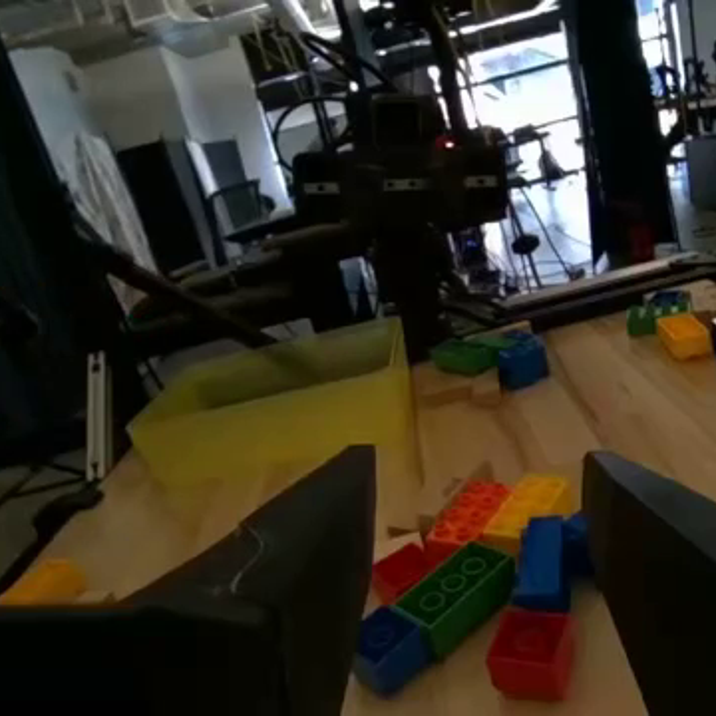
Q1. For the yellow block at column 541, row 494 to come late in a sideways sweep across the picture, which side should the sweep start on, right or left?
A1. Left.

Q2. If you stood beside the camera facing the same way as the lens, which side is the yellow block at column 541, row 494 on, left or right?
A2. Right.

